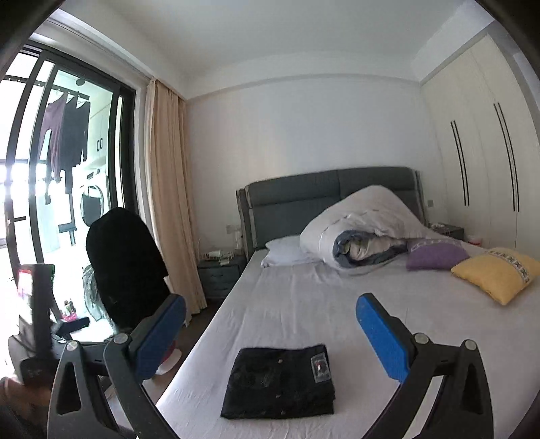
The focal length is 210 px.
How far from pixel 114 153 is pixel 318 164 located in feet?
6.579

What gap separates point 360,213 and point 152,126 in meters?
1.844

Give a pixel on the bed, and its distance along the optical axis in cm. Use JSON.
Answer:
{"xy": [304, 304], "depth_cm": 85.4}

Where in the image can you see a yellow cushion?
(496, 274)

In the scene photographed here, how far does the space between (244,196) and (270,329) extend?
5.254 feet

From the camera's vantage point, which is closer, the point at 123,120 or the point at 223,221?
the point at 123,120

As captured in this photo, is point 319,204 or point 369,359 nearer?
point 369,359

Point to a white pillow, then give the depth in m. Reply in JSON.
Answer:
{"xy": [284, 253], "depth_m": 1.546}

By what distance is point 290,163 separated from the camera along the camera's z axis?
6.847ft

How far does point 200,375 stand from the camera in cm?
48.5

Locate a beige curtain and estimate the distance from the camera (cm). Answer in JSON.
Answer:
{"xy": [169, 203], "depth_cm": 173.9}

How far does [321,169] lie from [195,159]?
1.414 metres

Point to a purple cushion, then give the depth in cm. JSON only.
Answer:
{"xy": [435, 257], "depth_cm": 84.7}

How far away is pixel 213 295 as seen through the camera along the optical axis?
201.3 centimetres

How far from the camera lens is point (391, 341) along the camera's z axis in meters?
0.078

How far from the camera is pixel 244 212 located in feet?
6.900

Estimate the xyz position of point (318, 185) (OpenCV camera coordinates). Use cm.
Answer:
(48.2, -48.1, 198.5)

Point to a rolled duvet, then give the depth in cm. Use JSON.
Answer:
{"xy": [361, 233], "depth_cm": 109.2}

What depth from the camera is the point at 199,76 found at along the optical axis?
6.457ft

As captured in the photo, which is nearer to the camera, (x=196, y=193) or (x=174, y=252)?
(x=174, y=252)

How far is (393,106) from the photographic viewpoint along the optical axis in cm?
185.1

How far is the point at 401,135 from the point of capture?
1904mm

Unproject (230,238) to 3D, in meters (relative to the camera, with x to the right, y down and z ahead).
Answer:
(-0.434, 0.049, 2.266)
